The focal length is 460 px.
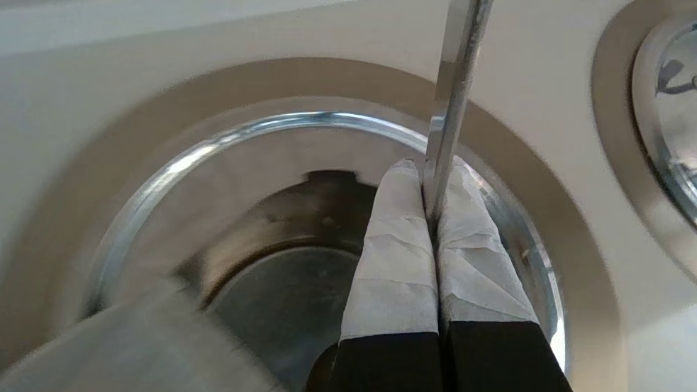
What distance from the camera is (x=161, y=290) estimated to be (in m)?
0.231

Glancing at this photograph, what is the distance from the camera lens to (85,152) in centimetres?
25.7

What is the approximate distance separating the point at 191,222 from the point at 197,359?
0.070 metres

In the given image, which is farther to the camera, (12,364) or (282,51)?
(282,51)

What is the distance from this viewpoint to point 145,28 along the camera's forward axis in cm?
29.1

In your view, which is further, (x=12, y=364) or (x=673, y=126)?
(x=673, y=126)

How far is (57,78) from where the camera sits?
27.4 centimetres

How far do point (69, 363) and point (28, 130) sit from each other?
128 mm

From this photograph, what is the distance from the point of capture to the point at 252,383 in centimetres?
21.4

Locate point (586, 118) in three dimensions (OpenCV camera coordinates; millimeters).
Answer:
(168, -55, 314)

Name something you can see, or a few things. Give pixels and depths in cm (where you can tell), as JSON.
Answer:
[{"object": "handle", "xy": [464, 45]}, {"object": "open well", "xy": [269, 293], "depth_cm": 24.1}]

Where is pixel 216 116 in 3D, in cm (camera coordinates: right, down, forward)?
(-7.5, -4.6, 27.1)

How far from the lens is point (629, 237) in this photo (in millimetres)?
277

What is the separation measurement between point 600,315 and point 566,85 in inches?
6.56

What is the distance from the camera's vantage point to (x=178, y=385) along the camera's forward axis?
0.213 meters

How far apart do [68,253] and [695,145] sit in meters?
0.395

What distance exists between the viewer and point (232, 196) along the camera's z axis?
256 millimetres
